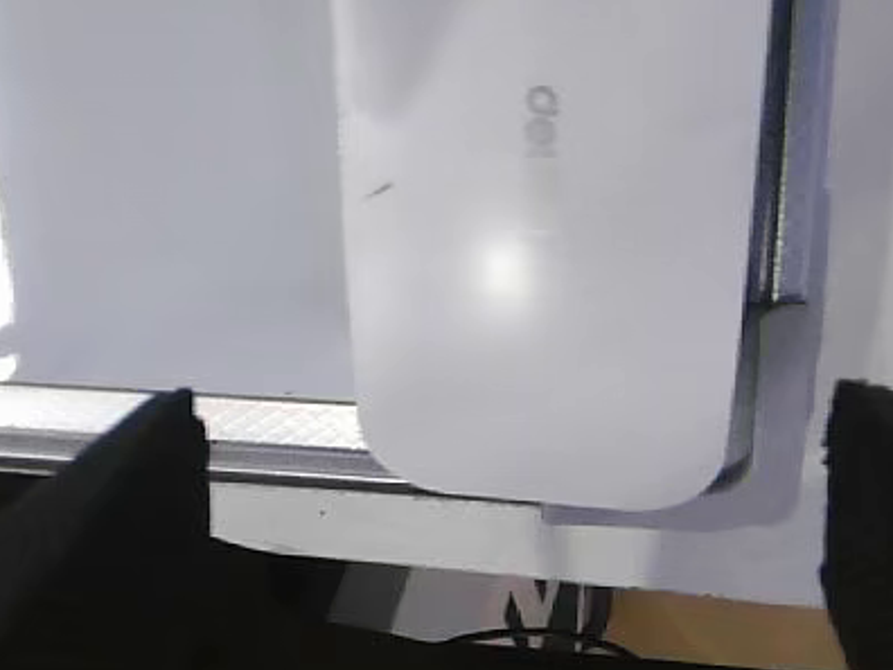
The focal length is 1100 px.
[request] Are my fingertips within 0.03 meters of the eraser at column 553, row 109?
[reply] No.
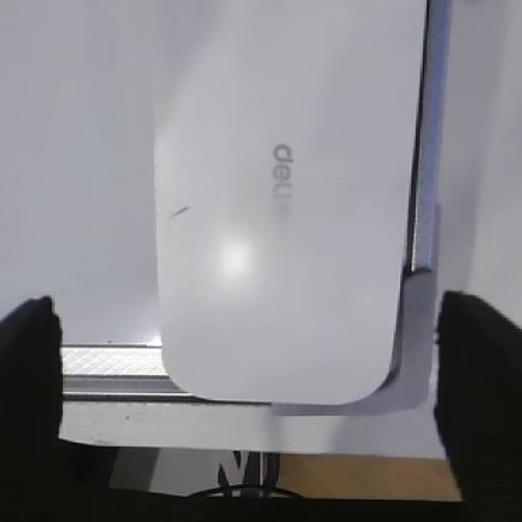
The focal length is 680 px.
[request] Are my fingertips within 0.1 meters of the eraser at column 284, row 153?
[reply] Yes.
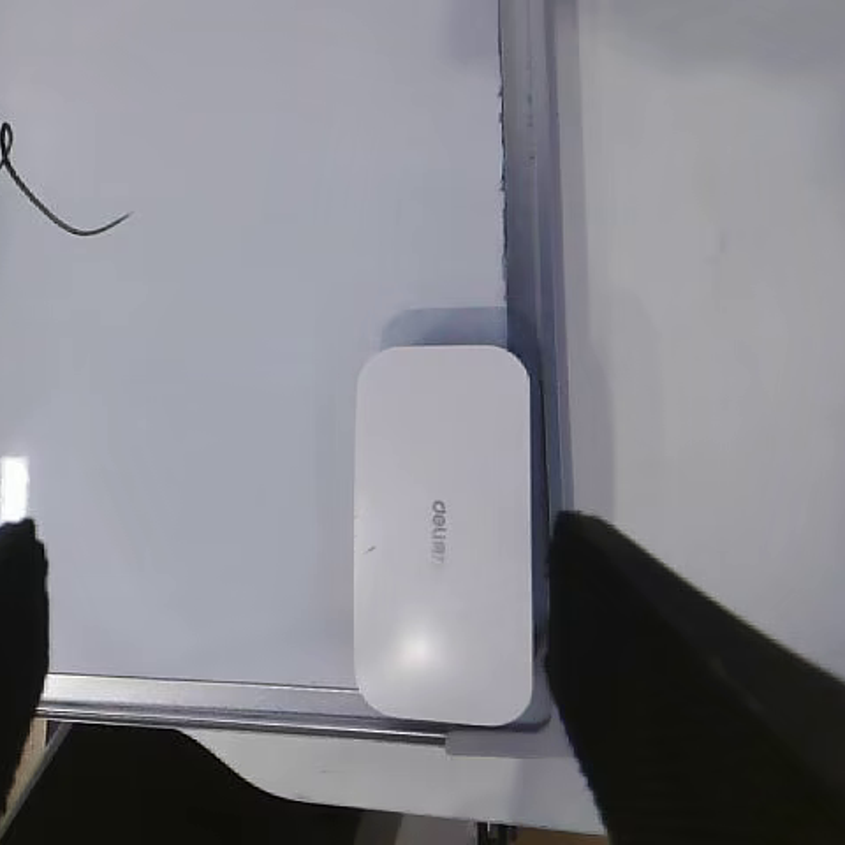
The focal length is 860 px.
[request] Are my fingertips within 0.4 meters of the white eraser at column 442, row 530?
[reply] Yes.
